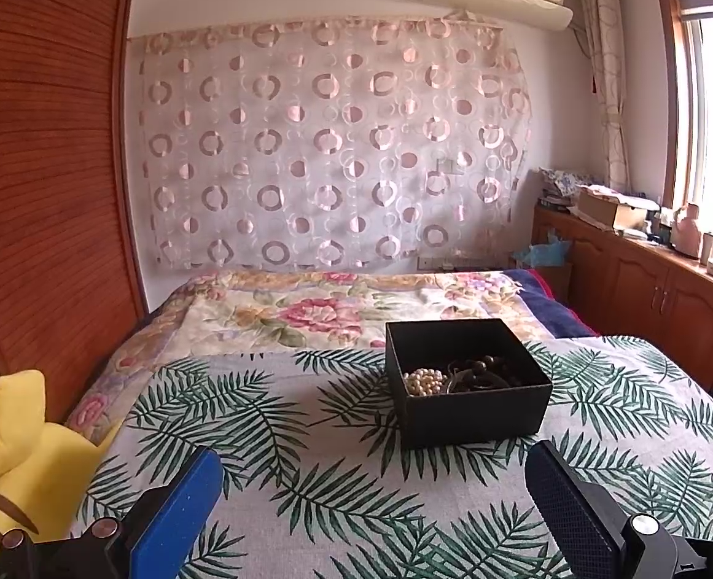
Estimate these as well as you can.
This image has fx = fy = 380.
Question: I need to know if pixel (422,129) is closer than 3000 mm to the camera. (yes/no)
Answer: yes

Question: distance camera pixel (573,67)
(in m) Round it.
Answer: 1.85 m

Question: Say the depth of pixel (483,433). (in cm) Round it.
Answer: 29 cm

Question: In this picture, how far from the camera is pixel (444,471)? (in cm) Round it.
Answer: 26 cm

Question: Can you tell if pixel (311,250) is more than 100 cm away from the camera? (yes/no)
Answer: yes

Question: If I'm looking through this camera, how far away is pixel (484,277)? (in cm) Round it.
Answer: 152 cm

